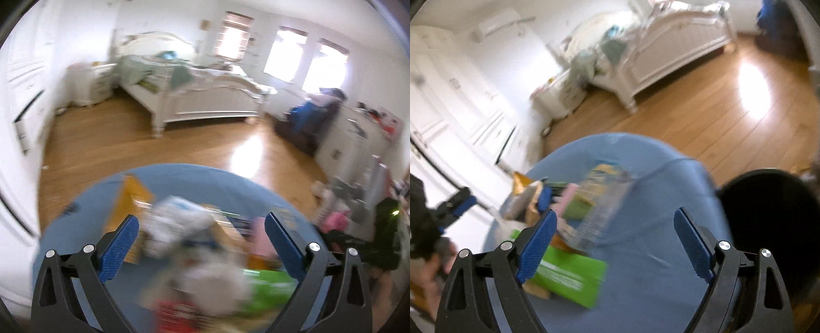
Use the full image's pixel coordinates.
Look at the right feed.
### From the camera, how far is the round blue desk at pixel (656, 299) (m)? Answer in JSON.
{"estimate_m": 0.125}

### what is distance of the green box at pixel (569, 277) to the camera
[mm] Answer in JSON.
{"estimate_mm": 166}

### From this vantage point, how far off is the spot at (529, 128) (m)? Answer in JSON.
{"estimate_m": 2.196}

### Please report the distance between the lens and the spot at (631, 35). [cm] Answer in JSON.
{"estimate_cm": 104.9}

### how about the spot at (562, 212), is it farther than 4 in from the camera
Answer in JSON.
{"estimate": true}

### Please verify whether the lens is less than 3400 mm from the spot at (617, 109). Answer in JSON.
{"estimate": true}

